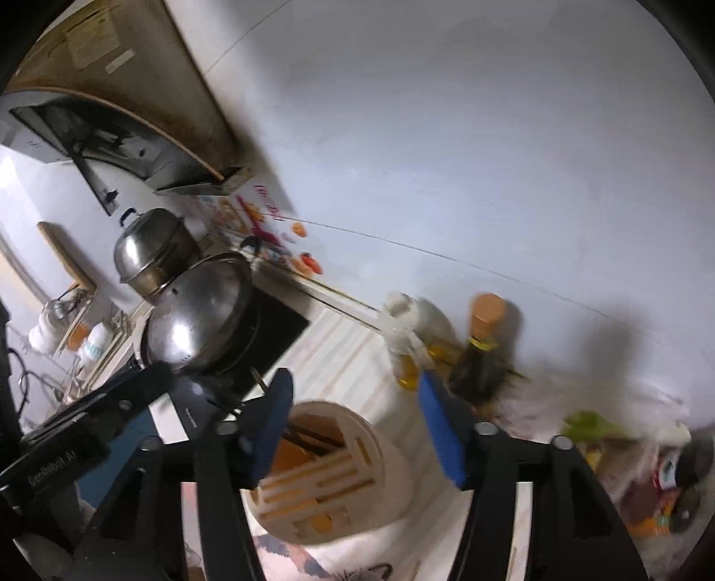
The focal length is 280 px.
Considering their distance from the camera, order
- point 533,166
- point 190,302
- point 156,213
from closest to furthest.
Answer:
point 533,166, point 190,302, point 156,213

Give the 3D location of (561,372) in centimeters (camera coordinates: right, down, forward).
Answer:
(25.3, 8.5, 26.5)

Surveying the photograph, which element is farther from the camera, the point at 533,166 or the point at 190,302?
the point at 190,302

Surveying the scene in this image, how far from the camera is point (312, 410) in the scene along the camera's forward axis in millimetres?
253

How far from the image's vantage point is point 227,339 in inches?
18.49

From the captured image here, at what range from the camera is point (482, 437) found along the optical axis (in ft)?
0.243

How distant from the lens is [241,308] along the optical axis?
19.50 inches

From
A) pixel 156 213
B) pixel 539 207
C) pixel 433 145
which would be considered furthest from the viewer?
pixel 156 213

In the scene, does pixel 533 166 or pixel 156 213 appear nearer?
pixel 533 166

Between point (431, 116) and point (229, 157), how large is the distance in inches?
12.42

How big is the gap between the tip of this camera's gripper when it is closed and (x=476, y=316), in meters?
0.139

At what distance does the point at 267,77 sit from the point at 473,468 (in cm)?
35.3

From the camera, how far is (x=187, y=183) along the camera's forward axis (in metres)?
0.403

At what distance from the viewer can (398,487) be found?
23.3 cm

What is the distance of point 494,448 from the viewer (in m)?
0.068

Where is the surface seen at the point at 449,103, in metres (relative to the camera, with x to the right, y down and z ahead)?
(0.065, -0.138, 0.146)

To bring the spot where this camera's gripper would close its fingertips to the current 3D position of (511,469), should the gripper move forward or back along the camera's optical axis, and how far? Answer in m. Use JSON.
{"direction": "back", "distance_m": 0.071}

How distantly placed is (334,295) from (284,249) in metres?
0.151

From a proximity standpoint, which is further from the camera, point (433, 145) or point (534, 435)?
point (534, 435)

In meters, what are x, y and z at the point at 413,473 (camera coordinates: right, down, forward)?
(0.084, 0.251, 0.346)

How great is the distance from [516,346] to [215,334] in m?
0.479

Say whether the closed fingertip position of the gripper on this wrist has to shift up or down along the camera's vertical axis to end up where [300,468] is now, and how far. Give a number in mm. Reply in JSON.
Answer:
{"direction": "down", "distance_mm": 113}

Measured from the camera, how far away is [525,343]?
28.6 cm

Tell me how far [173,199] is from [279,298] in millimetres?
699

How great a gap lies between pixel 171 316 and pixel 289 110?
459 millimetres

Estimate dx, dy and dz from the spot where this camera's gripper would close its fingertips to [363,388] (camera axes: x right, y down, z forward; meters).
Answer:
(0.011, 0.110, 0.334)

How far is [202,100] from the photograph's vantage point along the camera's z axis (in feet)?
0.895
